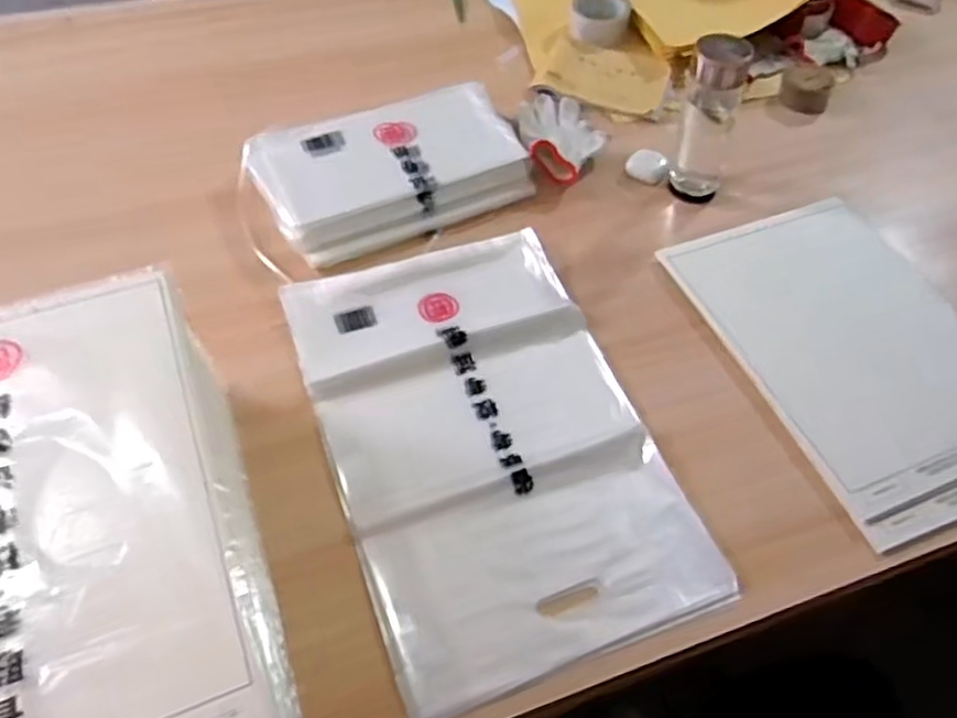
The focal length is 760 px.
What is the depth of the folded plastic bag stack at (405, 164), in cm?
91.9
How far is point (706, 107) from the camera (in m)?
0.86
